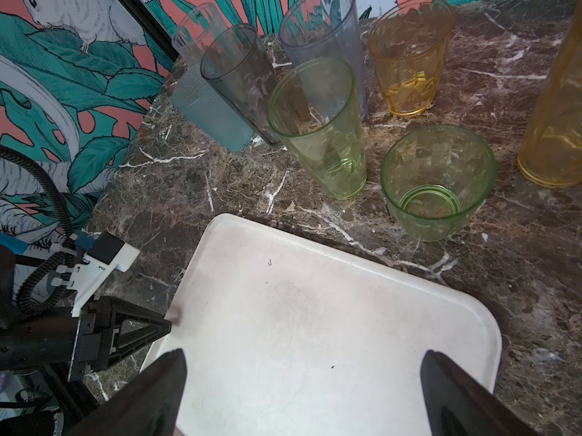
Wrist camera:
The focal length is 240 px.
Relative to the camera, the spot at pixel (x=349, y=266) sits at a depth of 11.3 inches.
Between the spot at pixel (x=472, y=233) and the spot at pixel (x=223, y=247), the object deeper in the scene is the spot at pixel (x=223, y=247).
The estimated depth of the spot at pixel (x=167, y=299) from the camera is 15.6 inches.
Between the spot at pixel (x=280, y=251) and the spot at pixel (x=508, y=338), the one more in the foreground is the spot at pixel (x=508, y=338).
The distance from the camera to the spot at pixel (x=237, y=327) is 12.7 inches.
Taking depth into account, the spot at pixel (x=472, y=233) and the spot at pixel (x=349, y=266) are 5.2 inches apart.
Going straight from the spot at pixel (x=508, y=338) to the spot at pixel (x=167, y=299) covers 17.1 inches.
